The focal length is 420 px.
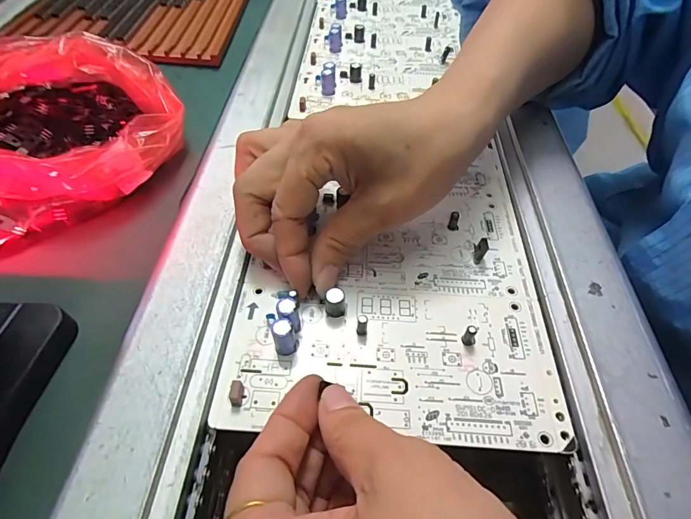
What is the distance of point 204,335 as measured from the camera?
198mm

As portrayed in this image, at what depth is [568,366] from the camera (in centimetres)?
20.0

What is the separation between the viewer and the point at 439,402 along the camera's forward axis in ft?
0.618

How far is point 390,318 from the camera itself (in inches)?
8.47

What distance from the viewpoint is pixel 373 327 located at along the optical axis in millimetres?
211

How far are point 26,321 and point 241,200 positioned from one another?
0.365 feet

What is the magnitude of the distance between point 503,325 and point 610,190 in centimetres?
26.1

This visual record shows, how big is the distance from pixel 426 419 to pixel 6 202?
0.801ft

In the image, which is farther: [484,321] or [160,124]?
[160,124]

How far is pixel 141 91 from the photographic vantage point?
0.905 feet

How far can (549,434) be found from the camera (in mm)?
181

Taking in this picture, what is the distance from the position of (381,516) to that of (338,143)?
0.463 feet

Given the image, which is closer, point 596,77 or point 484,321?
point 484,321

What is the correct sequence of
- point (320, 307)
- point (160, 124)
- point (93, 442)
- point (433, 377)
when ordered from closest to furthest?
point (93, 442), point (433, 377), point (320, 307), point (160, 124)

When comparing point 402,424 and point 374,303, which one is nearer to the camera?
point 402,424

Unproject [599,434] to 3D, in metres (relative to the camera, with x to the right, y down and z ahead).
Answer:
(0.108, 0.074, 0.177)

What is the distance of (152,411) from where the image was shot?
17.2 cm

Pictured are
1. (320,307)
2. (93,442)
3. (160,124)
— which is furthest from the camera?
(160,124)

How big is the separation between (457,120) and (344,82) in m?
0.194

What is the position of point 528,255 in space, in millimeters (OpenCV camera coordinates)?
(106, -2, 241)

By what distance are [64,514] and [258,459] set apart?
0.078 meters

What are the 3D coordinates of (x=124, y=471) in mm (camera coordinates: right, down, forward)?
(-84, 80, 158)

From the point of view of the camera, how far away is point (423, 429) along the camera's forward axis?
0.181 meters
